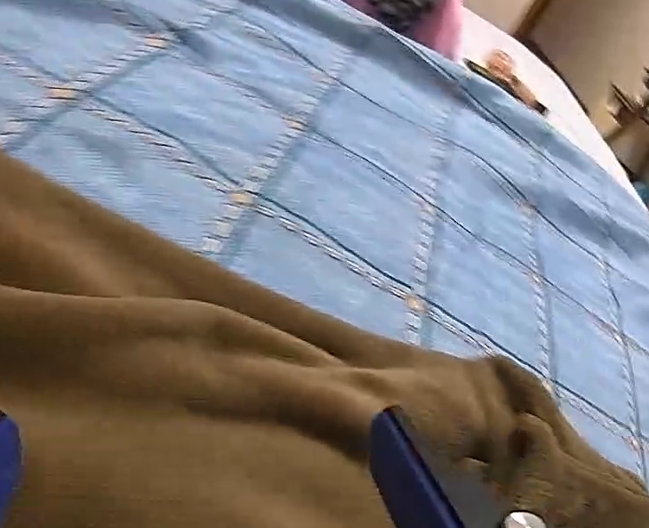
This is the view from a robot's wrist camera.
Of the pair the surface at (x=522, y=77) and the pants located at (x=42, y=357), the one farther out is the surface at (x=522, y=77).
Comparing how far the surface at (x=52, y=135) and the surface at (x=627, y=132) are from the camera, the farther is the surface at (x=627, y=132).
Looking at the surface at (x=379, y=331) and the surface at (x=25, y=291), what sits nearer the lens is the surface at (x=25, y=291).
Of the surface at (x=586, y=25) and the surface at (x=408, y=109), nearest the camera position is the surface at (x=408, y=109).
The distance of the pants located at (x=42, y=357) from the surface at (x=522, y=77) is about 83.1 in.
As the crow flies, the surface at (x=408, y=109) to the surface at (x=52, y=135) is 15.4 in.
